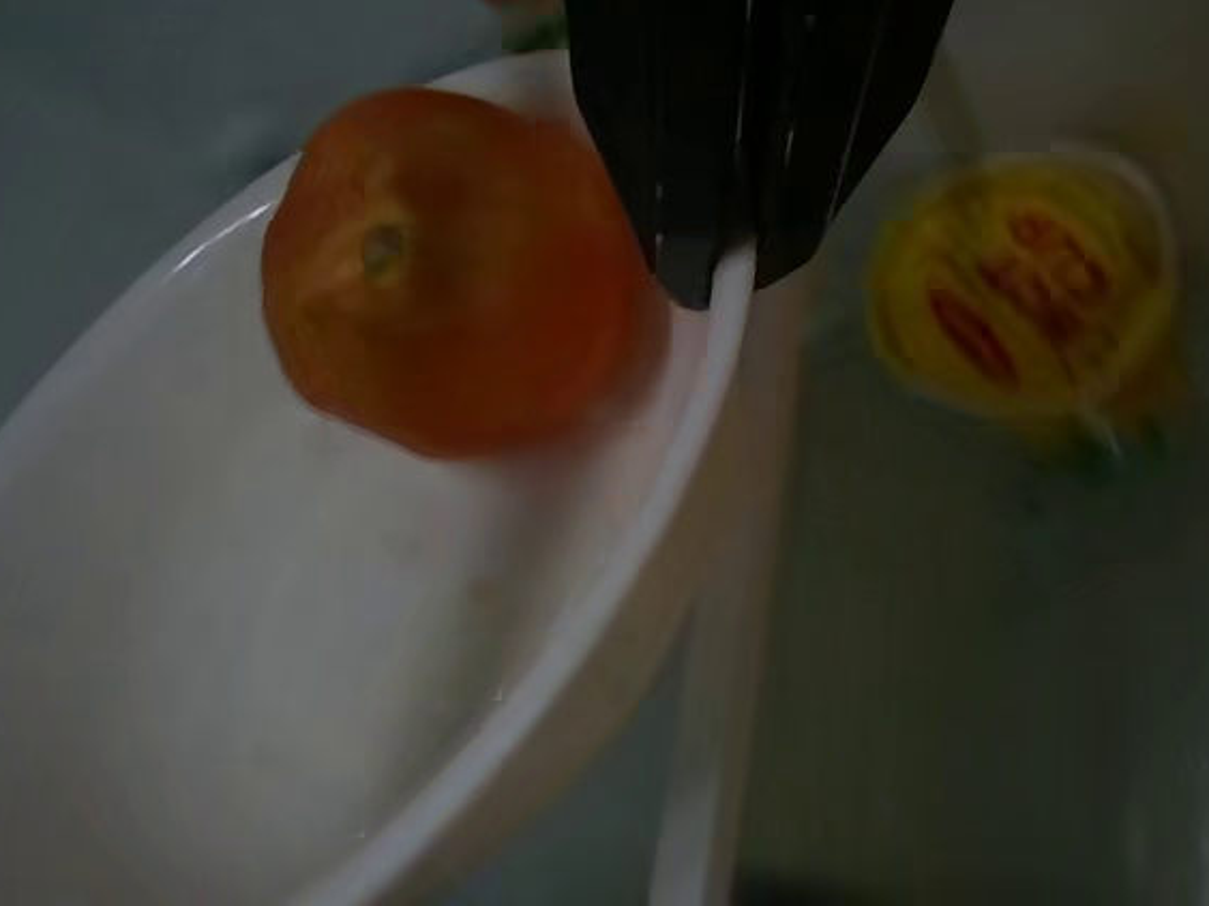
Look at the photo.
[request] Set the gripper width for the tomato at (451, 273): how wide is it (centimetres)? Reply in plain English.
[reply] For the tomato at (451, 273), the width is 5.8 cm.
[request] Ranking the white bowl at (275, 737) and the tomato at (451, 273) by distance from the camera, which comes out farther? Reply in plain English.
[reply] Of the white bowl at (275, 737) and the tomato at (451, 273), the camera is farther from the white bowl.
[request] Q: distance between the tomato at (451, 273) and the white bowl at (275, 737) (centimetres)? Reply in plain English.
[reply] Taking depth into account, the tomato at (451, 273) and the white bowl at (275, 737) are 9.4 cm apart.
